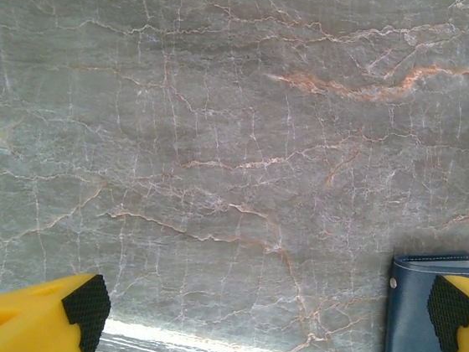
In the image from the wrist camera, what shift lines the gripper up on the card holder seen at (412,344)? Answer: Roughly 0.096 meters to the right and 0.126 meters down.
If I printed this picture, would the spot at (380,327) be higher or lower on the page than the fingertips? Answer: The spot at (380,327) is lower in the picture.
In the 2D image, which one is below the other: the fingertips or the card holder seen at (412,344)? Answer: In the 2D image, the card holder seen at (412,344) is below the fingertips.
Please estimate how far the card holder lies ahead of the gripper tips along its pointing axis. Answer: 0.077 meters.
